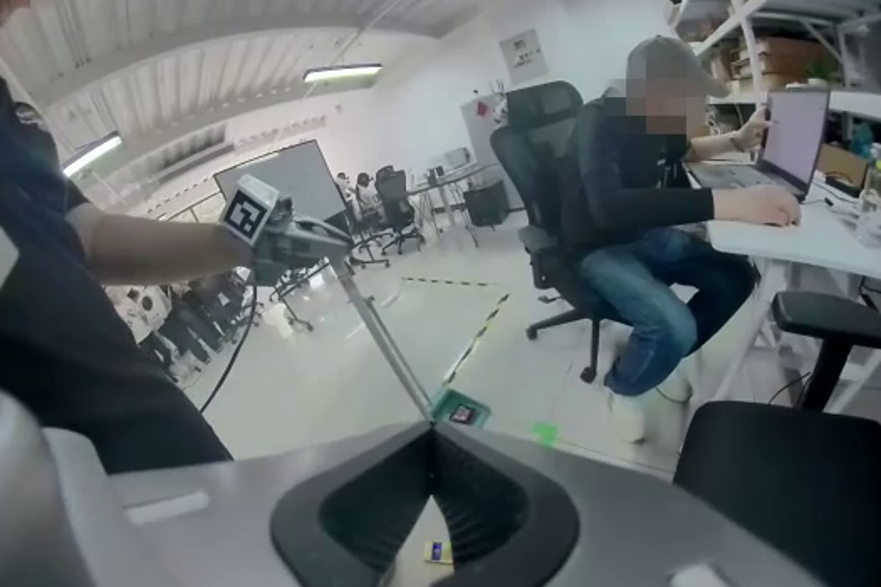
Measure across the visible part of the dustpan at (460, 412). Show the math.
Actual span ≈ 23.2 cm
Edges: (436, 400), (483, 423)
Span in the image = sqrt((483 - 436)^2 + (423 - 400)^2) = 52 px
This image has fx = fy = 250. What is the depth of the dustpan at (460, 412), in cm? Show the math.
Depth = focal length * actual span / span in the image = 250 * 23.2 / 52 = 111.5 cm
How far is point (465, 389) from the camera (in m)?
1.20
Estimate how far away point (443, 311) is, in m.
1.86
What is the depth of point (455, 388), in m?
1.23
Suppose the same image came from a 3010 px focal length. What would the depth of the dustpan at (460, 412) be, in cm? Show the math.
Depth = focal length * actual span / span in the image = 3010 * 23.2 / 52 = 1342.9 cm
